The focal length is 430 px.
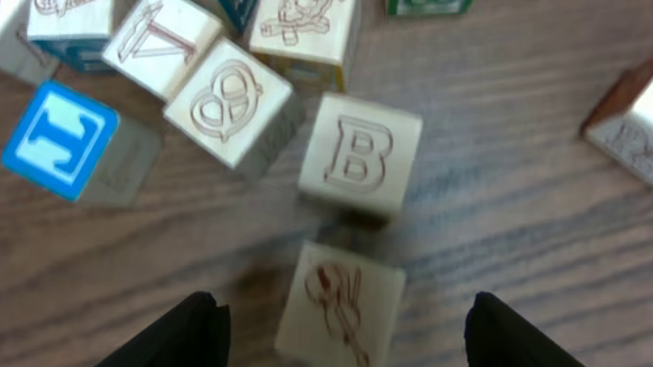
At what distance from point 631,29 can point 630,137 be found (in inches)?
1.99

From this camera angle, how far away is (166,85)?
0.130 m

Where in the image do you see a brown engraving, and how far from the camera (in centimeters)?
[340, 303], 11.9 centimeters

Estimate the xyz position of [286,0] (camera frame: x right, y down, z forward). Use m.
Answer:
(-0.012, -0.057, 0.129)

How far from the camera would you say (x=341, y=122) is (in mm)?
122

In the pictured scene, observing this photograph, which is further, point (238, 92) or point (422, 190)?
point (422, 190)

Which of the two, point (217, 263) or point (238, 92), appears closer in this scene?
point (238, 92)

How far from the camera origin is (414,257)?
0.477 ft

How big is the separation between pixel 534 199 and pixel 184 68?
4.83 inches

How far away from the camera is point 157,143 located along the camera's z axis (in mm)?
156

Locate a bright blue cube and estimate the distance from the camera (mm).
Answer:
[60,139], 130 mm

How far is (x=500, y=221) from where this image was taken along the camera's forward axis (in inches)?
5.67

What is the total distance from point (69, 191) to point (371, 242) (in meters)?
0.097

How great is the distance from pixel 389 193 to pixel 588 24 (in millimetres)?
103

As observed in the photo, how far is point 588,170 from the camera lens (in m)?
0.143

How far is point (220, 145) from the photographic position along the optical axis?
125mm

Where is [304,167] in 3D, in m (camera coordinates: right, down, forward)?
(-0.006, -0.005, 0.122)

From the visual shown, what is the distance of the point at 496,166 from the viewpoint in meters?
0.146
